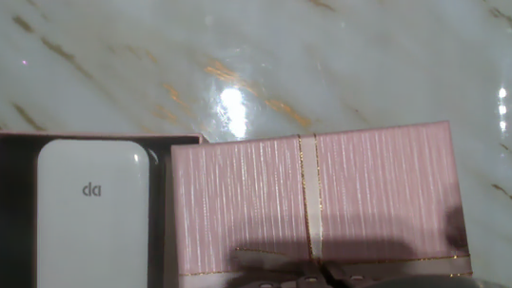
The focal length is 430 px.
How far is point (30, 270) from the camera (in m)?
0.331
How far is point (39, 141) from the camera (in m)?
0.299
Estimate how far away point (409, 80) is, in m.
0.362
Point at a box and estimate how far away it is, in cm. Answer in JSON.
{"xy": [344, 198], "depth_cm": 17.2}
